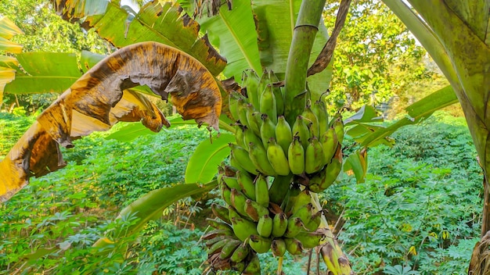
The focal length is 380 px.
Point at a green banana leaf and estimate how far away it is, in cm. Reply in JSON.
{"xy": [156, 205], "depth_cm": 117.5}
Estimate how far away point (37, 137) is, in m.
0.799
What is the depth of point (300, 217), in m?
0.744
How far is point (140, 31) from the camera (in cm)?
99.3
